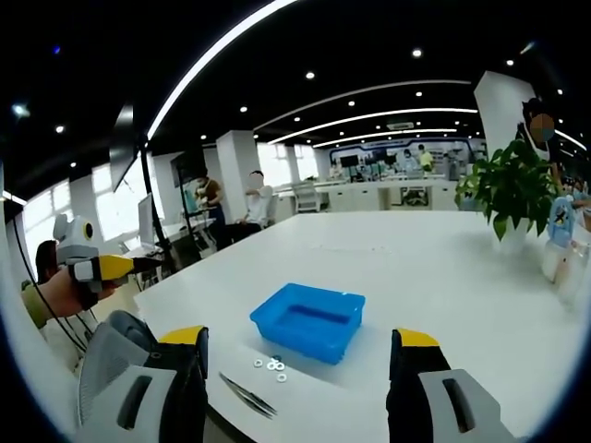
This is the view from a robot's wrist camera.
From the viewpoint of this photo, the surface at <271, 251> is 2.5 feet away.
Between the surface at <211, 301> and the surface at <191, 198>, the one closer to the camera is the surface at <211, 301>.
Of the surface at <306, 128> and the surface at <319, 171>, the one in front from the camera's view is the surface at <306, 128>.
